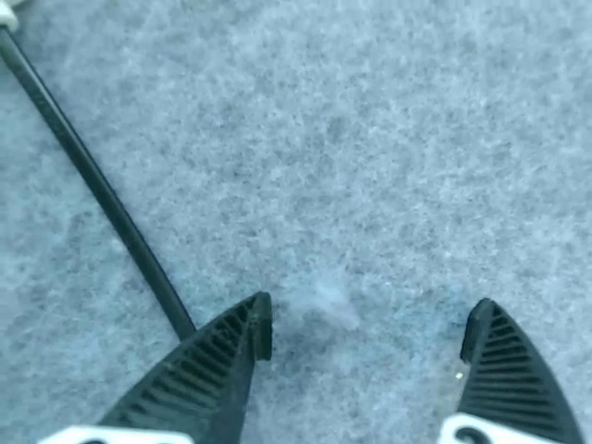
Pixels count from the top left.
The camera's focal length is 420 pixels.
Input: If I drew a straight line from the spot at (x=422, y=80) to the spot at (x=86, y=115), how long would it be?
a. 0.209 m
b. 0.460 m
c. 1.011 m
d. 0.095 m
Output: d.
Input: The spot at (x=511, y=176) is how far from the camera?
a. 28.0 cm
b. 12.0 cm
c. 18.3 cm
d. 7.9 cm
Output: b.
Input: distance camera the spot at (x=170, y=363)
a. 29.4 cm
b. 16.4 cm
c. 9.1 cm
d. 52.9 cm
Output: c.
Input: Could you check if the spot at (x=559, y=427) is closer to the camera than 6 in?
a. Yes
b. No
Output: a.
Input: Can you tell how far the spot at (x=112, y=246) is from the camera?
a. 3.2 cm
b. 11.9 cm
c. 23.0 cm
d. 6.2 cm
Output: b.
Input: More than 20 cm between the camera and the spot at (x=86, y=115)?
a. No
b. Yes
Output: a.
